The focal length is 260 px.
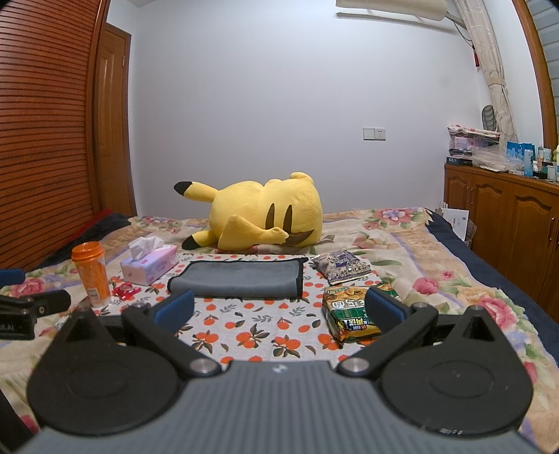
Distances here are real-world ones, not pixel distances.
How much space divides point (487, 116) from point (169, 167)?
104.58 inches

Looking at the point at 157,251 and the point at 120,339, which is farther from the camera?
the point at 157,251

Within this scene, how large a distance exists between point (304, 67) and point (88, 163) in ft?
5.124

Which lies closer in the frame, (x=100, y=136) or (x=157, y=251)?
(x=157, y=251)

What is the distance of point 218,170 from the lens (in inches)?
75.88

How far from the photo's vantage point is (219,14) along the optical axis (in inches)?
60.68

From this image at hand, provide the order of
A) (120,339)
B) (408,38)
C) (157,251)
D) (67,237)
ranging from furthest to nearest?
(408,38) → (67,237) → (157,251) → (120,339)

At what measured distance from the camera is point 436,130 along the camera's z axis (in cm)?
164.6

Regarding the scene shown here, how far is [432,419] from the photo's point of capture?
33 mm

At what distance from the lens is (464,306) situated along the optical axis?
45.1 cm

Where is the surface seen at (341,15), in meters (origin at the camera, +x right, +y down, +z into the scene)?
(0.476, -1.682, 1.475)

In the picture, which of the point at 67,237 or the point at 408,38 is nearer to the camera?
the point at 67,237

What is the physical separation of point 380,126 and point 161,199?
1854 mm

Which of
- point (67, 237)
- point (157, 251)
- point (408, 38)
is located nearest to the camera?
point (157, 251)

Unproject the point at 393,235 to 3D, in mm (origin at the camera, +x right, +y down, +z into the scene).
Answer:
(429, 26, 922)

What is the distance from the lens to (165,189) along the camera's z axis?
79.17 inches

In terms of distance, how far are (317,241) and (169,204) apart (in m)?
1.600

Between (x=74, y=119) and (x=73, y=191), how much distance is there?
0.325m

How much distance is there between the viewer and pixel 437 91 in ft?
5.096

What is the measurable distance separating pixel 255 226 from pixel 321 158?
1223 mm

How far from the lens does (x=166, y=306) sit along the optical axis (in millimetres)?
96

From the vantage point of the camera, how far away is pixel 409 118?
1.659m

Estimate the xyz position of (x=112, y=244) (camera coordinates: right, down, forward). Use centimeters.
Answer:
(-64.7, 6.0, 83.9)
